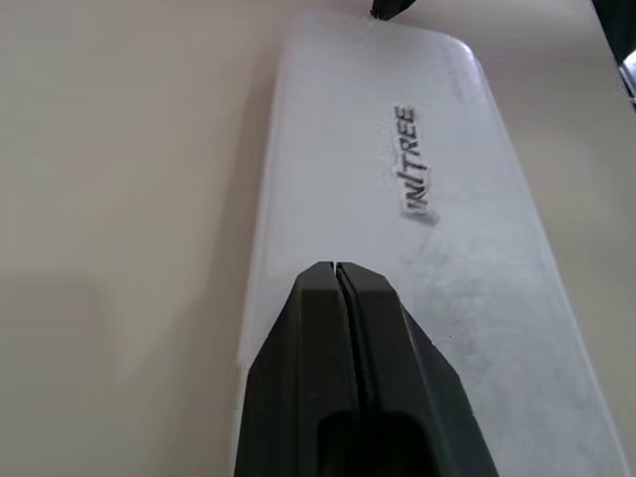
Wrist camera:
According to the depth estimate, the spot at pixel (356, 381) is 62 mm from the camera.
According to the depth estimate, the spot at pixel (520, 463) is 87 mm from the camera.
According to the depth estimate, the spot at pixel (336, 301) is 73 mm from the camera.
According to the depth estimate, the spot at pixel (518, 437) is 90 mm from the camera.
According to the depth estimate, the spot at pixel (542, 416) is 94 mm from the camera.
